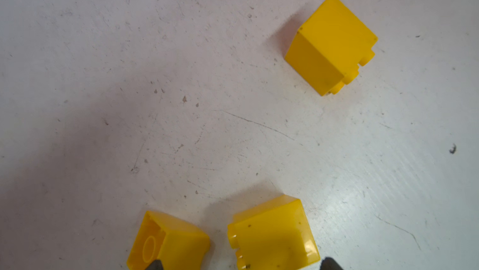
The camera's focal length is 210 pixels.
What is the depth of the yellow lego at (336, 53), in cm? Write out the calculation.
Physical size ≈ 4.3 cm
Edges: (304, 22), (357, 74)
Size in pixels = √((357 − 304)² + (74 − 22)²) = 74 px
Depth = focal length × physical size ÷ size in pixels = 210 × 4.3 ÷ 74 = 12.2 cm
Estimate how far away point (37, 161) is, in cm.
13.9
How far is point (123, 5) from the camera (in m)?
0.153
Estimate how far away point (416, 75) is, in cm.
16.0
